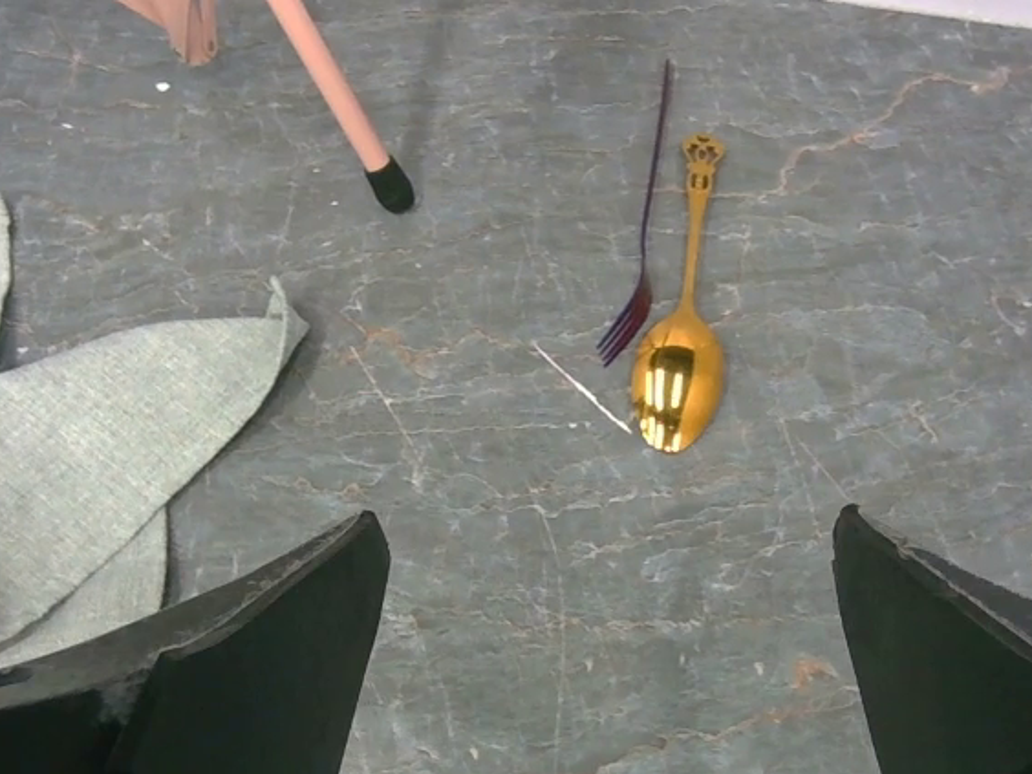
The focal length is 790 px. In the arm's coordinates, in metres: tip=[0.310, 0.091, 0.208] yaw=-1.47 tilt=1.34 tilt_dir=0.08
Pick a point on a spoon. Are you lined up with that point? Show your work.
Spoon: pixel (676, 374)
Spot straight below the gripper: (586, 692)
Gap right in the image: about 0.042 m
Gap up in the image: about 0.147 m
Image right, in the arm's axes = (cos(yaw), sin(yaw)) = (cos(-1.47), sin(-1.47)) = (0.101, -0.995)
Image up, in the arm's axes = (-sin(yaw), cos(yaw)) = (0.995, 0.101)
Move = gap right * image right + gap up * image up = 0.042 * (0.101, -0.995) + 0.147 * (0.995, 0.101) = (0.151, -0.027) m
Target = tip + move = (0.310, 0.091) + (0.151, -0.027) = (0.461, 0.064) m
Distance to move = sqrt(0.151^2 + (-0.027)^2) = 0.153 m
Lined up (within 0.02 m)? 0.153 >= 0.02, so no
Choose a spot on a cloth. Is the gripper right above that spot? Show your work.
Cloth: pixel (19, 474)
Spot straight below the gripper: (586, 692)
Gap right in the image: about -0.251 m
Gap up in the image: about 0.090 m
Image right, in the arm's axes = (cos(yaw), sin(yaw)) = (cos(-1.47), sin(-1.47)) = (0.101, -0.995)
Image up, in the arm's axes = (-sin(yaw), cos(yaw)) = (0.995, 0.101)
Move = gap right * image right + gap up * image up = -0.251 * (0.101, -0.995) + 0.090 * (0.995, 0.101) = (0.064, 0.259) m
Target = tip + move = (0.310, 0.091) + (0.064, 0.259) = (0.374, 0.350) m
Distance to move = sqrt(0.064^2 + 0.259^2) = 0.267 m
Lined up (within 0.02 m)? 0.267 >= 0.02, so no
